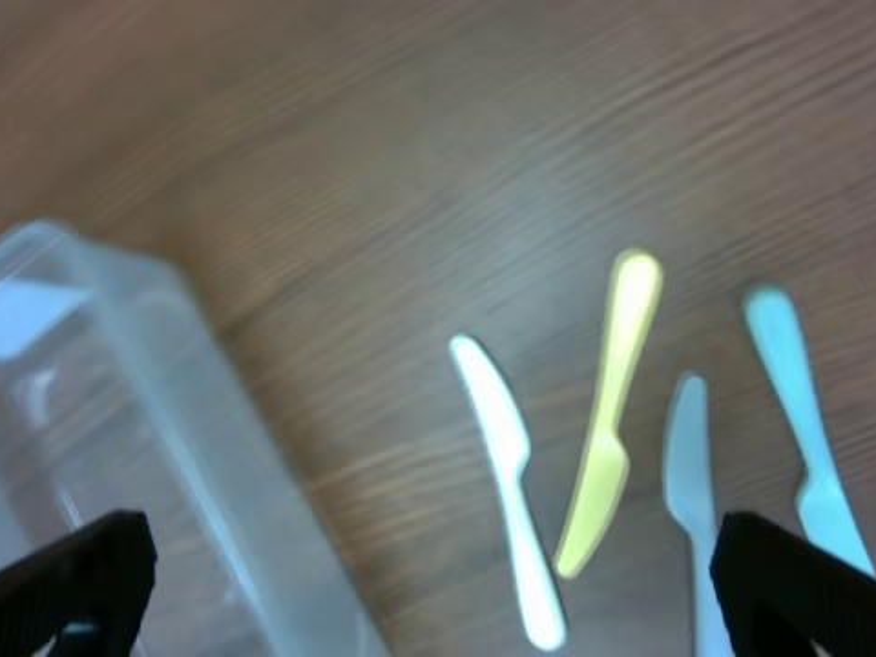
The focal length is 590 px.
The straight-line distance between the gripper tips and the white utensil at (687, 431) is 25.5 centimeters.
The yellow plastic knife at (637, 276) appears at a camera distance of 31.5 centimeters.
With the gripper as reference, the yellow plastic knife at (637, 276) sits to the right.
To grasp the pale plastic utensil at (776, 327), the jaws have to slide right.
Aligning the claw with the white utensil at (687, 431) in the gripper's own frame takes 13.6 centimeters to the right and 10.7 centimeters down.
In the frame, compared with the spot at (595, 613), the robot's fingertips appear higher.
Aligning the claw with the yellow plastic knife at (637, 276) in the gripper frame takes 11.3 centimeters to the right and 3.6 centimeters down.
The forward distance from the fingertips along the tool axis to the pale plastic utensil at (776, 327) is 20.0 centimeters.
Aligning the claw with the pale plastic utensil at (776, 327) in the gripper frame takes 17.7 centimeters to the right and 5.3 centimeters down.
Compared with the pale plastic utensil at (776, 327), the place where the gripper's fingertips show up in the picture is lower.
